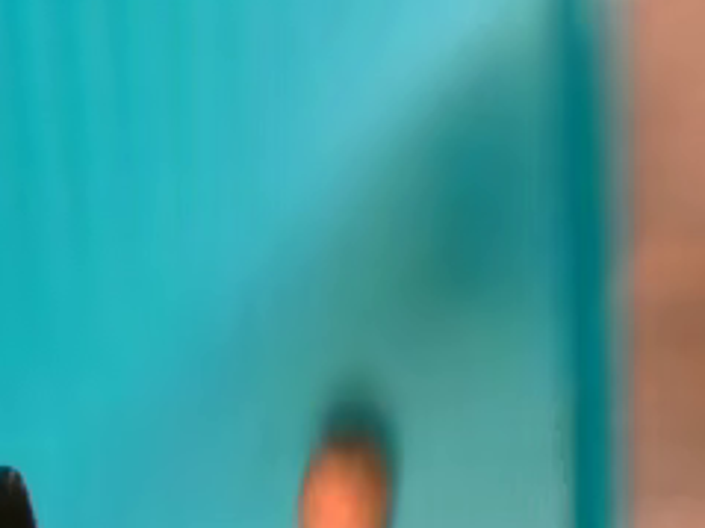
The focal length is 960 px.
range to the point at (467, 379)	0.308 metres
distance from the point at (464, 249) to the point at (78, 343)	0.133 metres
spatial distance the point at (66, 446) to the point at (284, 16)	0.162 metres
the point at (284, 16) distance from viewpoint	0.301 metres
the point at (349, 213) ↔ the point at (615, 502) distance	0.125 metres
